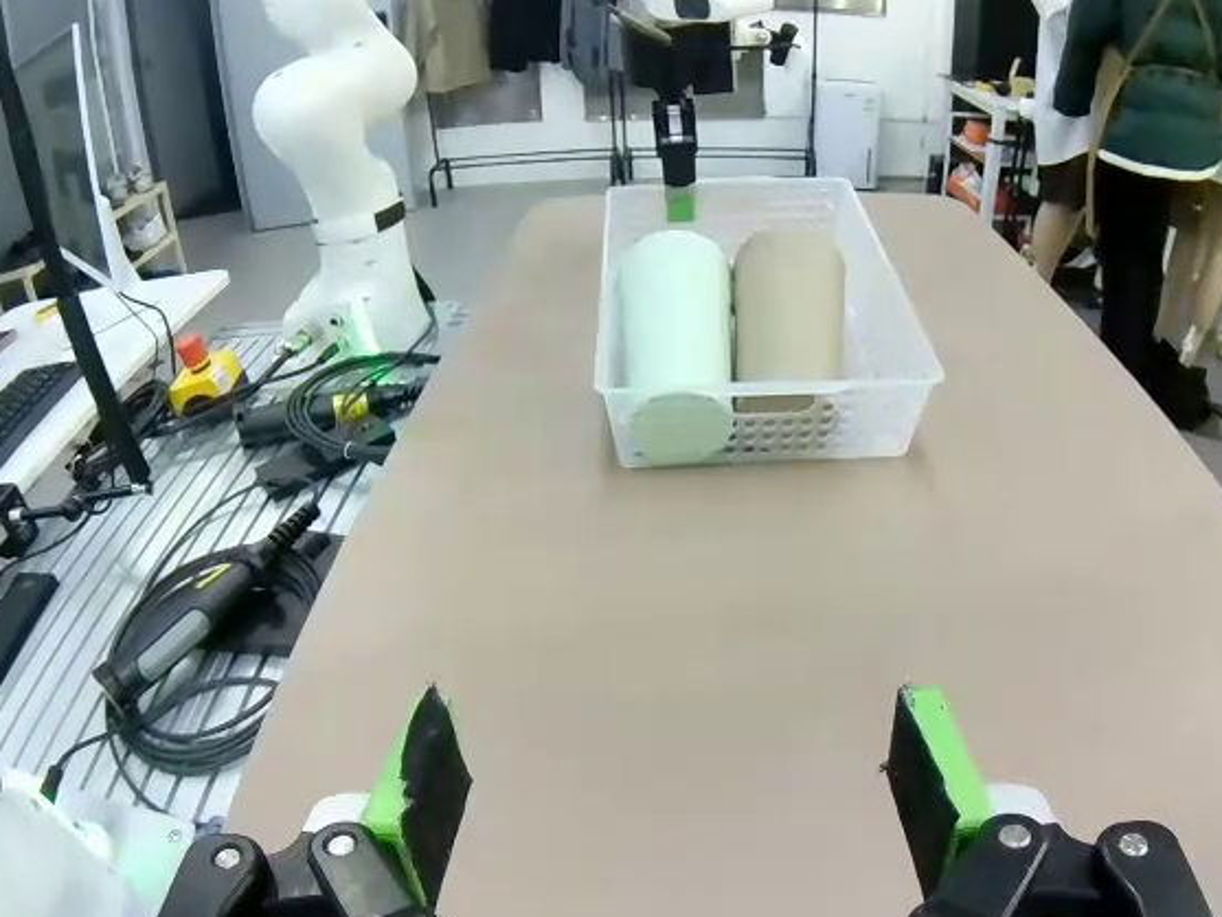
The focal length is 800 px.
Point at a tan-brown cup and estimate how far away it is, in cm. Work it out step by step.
Position in the image: (788, 308)
Edge pixels: (736, 307), (843, 307)
Apparent span = 843 - 736 = 107 px
Real span: about 7.4 cm
Depth = focal length * real span / apparent span = 800 * 7.4 / 107 = 55.3 cm
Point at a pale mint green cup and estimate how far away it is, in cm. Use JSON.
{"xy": [674, 341], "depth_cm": 49.3}
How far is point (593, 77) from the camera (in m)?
3.58
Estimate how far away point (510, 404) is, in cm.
58.9
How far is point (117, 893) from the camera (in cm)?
37.9
